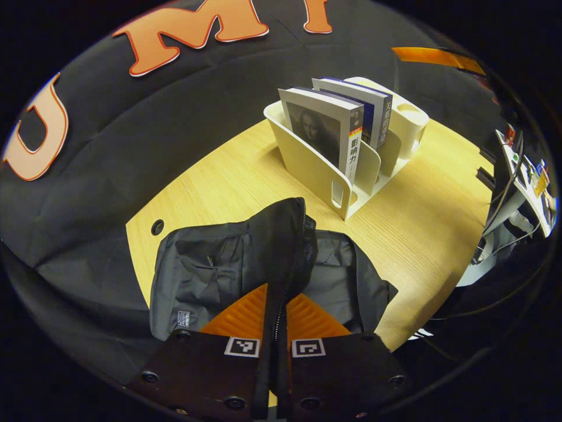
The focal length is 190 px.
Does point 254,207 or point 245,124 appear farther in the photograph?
point 245,124

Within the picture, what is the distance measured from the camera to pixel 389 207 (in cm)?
34.8

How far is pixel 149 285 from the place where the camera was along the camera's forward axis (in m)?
0.379

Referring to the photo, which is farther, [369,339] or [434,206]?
[434,206]

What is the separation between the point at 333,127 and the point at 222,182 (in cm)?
35.3

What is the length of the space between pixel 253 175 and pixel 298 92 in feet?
0.917

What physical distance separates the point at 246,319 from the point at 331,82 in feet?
1.227

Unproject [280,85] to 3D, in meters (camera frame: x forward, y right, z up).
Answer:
(0.500, 0.004, 0.477)

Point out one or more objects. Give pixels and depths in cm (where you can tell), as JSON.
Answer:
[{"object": "wooden table", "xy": [427, 211], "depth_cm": 31.9}, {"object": "cluttered stand", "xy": [521, 181]}, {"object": "portrait cover", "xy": [317, 126], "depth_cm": 25.8}, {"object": "black schoolbag", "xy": [216, 264], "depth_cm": 30.7}, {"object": "white bookshelf rack", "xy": [319, 173], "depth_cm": 30.9}]

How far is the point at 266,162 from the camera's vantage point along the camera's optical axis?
1.606 feet

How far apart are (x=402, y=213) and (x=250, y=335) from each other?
0.381 meters

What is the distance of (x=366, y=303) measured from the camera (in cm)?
23.5

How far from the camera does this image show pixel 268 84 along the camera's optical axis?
0.470 meters

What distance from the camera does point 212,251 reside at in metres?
0.317

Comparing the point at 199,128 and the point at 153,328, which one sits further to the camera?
the point at 199,128

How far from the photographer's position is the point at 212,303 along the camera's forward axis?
0.899ft

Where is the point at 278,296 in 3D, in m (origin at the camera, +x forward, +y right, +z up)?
(0.104, -0.001, -0.060)

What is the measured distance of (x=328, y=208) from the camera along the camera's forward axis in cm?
37.9
